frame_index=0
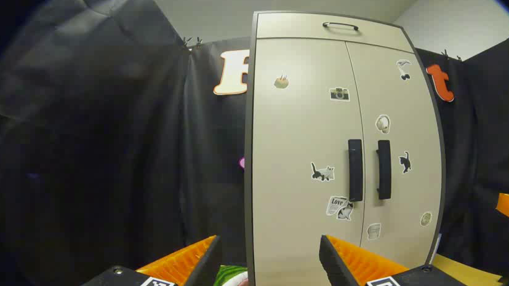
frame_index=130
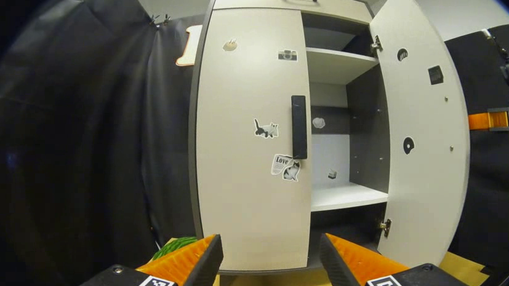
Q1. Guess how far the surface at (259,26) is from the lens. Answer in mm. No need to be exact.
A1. 433

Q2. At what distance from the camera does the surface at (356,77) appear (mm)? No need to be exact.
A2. 615

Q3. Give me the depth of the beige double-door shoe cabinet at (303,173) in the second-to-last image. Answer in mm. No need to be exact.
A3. 406

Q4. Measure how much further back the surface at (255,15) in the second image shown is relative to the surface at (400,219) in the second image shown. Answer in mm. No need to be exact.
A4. 75

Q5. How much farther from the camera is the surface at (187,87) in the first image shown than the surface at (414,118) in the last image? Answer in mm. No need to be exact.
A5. 596

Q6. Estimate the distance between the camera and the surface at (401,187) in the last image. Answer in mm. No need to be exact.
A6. 378

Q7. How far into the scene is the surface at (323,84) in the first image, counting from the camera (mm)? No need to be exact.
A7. 434

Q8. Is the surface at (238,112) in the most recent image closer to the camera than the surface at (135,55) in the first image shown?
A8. yep

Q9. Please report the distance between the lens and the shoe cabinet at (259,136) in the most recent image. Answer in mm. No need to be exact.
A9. 420

